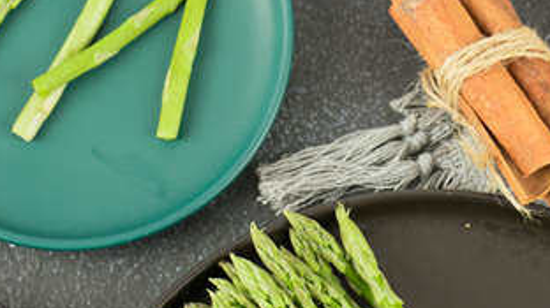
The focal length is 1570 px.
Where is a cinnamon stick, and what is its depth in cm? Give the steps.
Position in the image: (480, 131)
Opposite edges: (390, 7), (535, 201)
Size in the image = sqrt((535 - 390)^2 + (201 - 7)^2) = 242 px
Real size ≈ 8.7 cm
Depth = focal length * real size / size in the image = 1570 * 8.7 / 242 = 56.4 cm
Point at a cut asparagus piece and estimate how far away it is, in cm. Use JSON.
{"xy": [184, 55], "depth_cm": 59.6}
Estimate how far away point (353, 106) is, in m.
0.622
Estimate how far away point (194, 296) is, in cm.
57.7
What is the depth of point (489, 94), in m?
0.562
